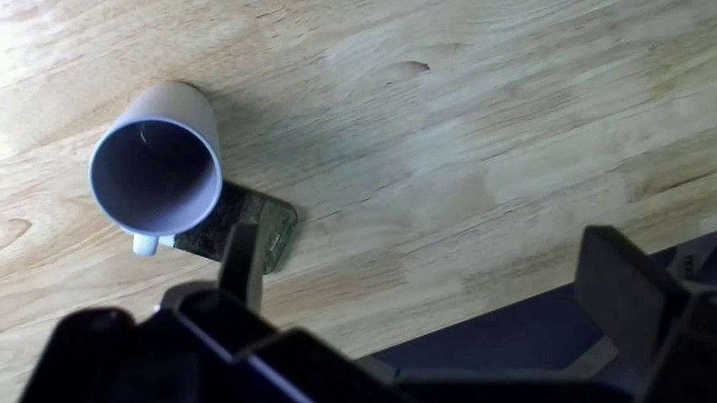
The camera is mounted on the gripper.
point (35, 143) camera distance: 0.47 m.
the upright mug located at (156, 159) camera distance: 0.48 m.
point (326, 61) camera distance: 0.49 m.
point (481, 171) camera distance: 0.57 m.
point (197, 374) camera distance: 0.11 m.
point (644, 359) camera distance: 0.14 m.
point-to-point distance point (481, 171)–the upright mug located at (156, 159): 0.29 m.
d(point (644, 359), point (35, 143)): 0.47 m.
